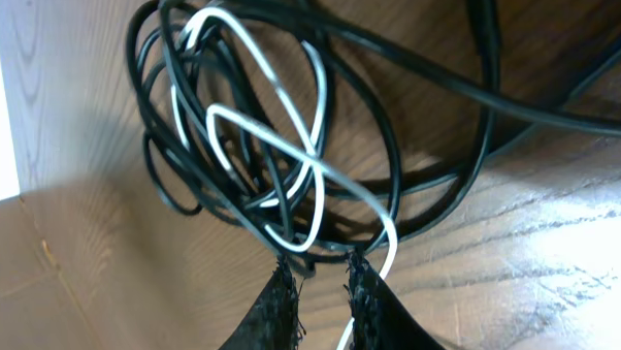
Input: Which would the camera see as farther away: the surface at [143, 54] or the surface at [451, 241]?
Output: The surface at [143, 54].
Input: camera to the surface at [371, 102] distance pls
Output: 5.0 inches.
Input: I'd like the distance from the camera to the surface at [176, 150].
Output: 7.1 inches.
Input: Distance, the surface at [371, 102] to the surface at [143, 54]?
Output: 6.6 inches.
Input: Depth of the surface at [321, 106] from the viewer?
Output: 5.5 inches.
Input: So is the surface at [600, 242] further from the camera than 6 inches, would you say? Write 1 for yes and 0 for no.
Output: 0
